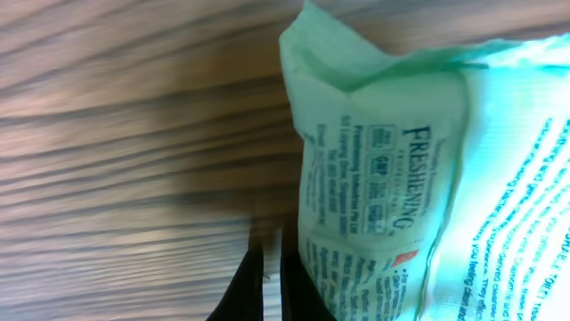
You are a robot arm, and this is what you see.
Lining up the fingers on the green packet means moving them 3.7 centimetres right and 4.9 centimetres up.
